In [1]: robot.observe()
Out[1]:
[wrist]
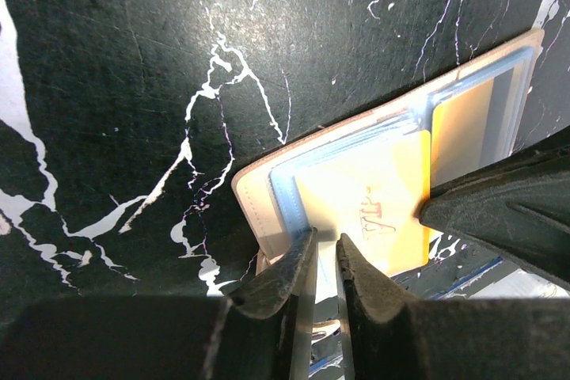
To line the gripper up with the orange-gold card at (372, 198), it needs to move 2 centimeters right.
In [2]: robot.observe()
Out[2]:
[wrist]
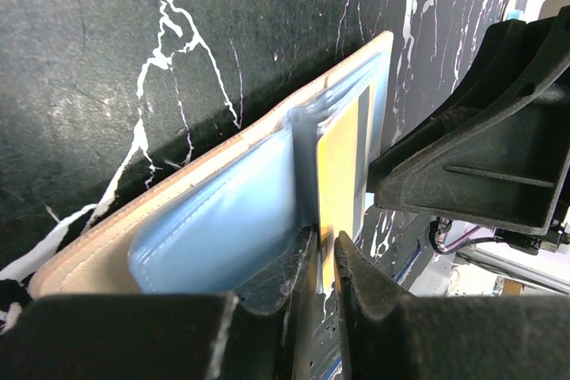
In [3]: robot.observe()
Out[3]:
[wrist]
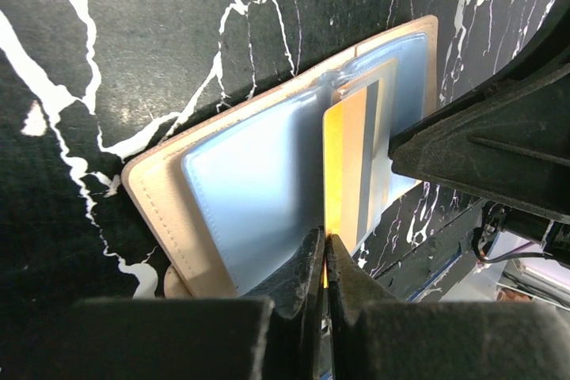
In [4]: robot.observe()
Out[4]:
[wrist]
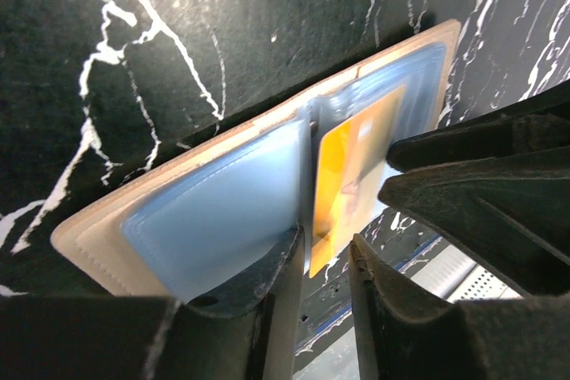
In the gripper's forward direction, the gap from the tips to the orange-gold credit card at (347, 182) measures 2 centimeters.
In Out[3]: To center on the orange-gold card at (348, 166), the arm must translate right.
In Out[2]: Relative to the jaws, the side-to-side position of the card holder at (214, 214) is 3 centimeters left.
